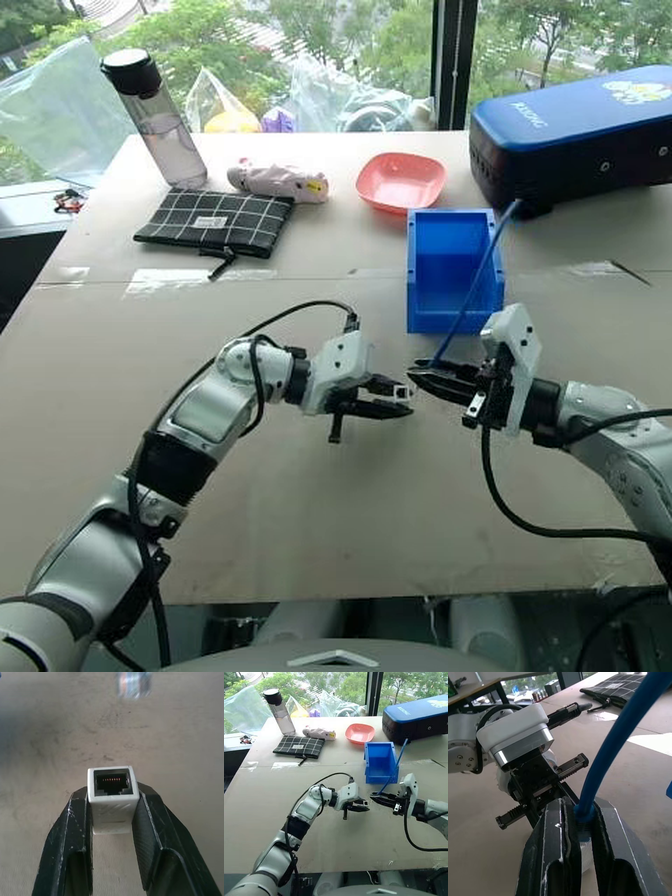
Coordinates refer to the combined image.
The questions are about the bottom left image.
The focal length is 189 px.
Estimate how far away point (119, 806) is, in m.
0.083
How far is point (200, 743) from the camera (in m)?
0.140
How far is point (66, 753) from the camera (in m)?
0.140
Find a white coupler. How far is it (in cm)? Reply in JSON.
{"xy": [112, 796], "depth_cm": 8.1}
